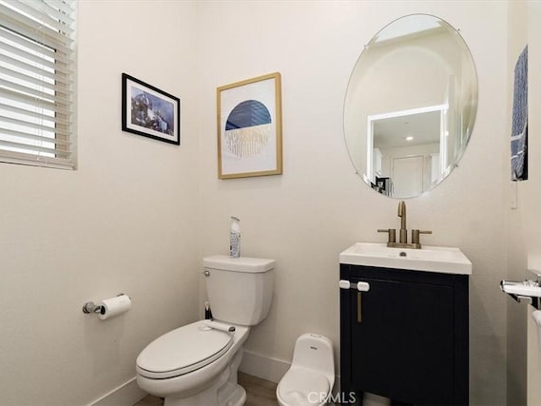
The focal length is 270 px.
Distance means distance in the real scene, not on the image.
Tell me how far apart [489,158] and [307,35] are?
1.20 metres

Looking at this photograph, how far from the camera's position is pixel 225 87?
1.91 m

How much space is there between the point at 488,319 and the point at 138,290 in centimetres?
180

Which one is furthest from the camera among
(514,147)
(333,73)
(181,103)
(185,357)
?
(181,103)

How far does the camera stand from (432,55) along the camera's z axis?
1.40 m

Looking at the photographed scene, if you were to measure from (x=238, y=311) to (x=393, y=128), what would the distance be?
135 centimetres

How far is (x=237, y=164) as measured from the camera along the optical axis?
1.87 metres

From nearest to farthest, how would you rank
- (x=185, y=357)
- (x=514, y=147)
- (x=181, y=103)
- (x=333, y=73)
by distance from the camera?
(x=514, y=147) → (x=185, y=357) → (x=333, y=73) → (x=181, y=103)

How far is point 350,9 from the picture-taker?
1.54m

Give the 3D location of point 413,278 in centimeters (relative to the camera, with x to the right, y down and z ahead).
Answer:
(54, 28, 103)

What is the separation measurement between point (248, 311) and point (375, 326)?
742mm

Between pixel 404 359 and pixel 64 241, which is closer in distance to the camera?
pixel 404 359

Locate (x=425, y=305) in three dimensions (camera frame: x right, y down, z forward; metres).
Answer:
(0.57, 0.38, 1.01)

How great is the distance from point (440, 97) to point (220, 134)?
135 centimetres

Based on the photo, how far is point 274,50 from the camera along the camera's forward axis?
1.76 m

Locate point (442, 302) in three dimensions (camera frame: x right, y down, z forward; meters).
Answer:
(0.62, 0.36, 0.99)

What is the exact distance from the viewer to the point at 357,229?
152 cm

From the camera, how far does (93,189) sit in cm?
138

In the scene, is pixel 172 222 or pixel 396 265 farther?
pixel 172 222

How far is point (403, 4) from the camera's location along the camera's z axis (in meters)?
1.43

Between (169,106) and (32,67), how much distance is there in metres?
0.71

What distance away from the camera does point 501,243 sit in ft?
4.12

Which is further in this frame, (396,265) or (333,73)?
(333,73)
